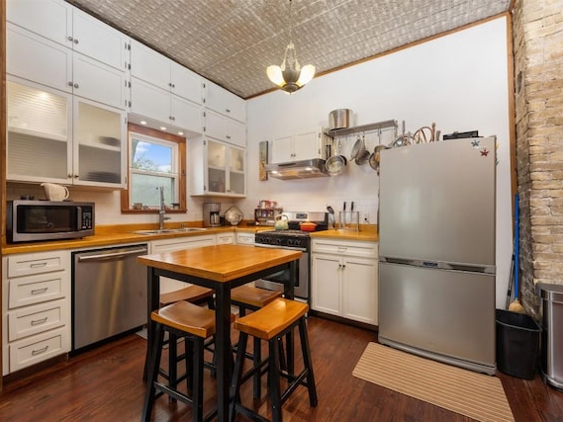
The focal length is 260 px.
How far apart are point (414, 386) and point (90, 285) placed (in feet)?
8.30

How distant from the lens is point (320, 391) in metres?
1.72

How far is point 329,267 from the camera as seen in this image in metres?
2.82

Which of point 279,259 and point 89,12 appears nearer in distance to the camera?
point 279,259

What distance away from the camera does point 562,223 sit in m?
2.01

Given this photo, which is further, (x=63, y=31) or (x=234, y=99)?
(x=234, y=99)

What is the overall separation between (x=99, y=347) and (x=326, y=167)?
3.01 metres

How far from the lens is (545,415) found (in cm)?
159

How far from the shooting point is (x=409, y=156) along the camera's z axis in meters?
2.24

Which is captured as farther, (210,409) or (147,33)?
(147,33)

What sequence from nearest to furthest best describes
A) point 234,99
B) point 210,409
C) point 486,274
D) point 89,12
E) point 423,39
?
point 210,409 → point 486,274 → point 89,12 → point 423,39 → point 234,99

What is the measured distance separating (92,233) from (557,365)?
3.59 m

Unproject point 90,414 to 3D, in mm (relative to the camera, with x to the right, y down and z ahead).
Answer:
(-1096, 1167, 1467)

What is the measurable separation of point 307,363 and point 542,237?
2016 mm

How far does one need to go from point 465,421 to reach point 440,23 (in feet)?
11.0

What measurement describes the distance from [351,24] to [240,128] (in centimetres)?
208

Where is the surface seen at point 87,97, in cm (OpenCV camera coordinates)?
(-177, -104, 234)

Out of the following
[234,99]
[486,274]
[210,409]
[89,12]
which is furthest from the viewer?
[234,99]

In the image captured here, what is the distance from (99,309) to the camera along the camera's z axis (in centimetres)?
214

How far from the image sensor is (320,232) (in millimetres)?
2964

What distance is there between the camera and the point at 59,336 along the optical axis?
1918 mm

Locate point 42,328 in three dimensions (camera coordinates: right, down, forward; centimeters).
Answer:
(-172, 84, 183)

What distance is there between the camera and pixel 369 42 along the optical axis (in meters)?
3.00
